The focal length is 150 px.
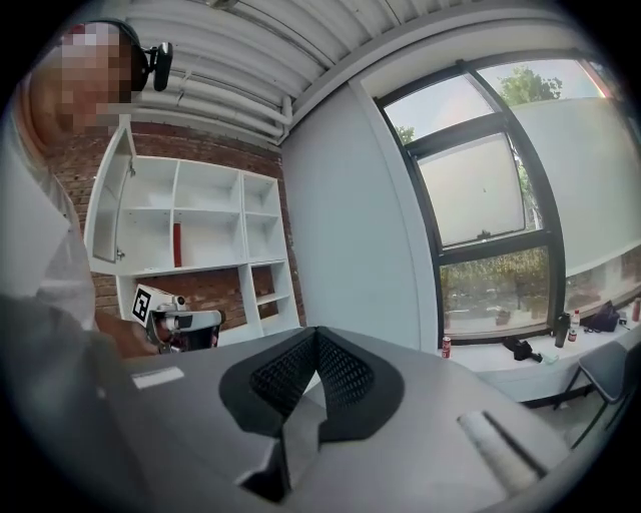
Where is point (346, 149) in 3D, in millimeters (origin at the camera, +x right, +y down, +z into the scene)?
(199, -795, 1015)

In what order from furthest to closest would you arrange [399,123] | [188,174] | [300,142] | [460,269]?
1. [300,142]
2. [399,123]
3. [460,269]
4. [188,174]

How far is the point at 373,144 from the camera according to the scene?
87.3 centimetres

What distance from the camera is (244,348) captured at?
7.4cm

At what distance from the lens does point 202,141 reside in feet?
3.080

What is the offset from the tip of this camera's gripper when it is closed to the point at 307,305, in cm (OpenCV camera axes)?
(-11.0, 45.0, 131.9)

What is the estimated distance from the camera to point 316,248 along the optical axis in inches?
50.77

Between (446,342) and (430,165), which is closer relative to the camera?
(446,342)

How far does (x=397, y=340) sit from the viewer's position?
0.857 m

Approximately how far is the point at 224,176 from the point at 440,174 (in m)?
1.575

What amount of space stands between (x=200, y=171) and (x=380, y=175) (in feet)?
3.851

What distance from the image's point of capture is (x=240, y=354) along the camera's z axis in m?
0.066

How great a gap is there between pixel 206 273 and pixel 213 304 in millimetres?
221

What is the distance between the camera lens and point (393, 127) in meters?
0.935

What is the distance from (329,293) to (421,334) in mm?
738

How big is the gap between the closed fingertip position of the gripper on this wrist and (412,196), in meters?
0.903

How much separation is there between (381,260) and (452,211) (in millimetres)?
663

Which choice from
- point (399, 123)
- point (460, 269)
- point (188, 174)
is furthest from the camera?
point (399, 123)

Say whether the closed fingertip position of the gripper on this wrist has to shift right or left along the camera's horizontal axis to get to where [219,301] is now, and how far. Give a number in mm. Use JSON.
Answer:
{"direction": "left", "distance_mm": 701}

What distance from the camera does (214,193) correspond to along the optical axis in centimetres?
95.2

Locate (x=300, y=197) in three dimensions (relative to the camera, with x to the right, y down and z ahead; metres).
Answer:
(-0.182, -0.532, 1.385)

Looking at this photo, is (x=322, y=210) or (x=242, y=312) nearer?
(x=242, y=312)

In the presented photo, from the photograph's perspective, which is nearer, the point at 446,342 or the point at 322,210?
the point at 446,342

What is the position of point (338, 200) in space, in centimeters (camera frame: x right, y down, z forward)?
(13.7, -40.1, 110.7)

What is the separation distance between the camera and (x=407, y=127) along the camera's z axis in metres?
0.952

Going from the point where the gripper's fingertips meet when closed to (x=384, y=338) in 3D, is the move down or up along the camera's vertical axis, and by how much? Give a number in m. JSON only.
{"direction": "down", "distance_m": 0.533}

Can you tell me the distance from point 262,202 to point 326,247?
0.670 metres
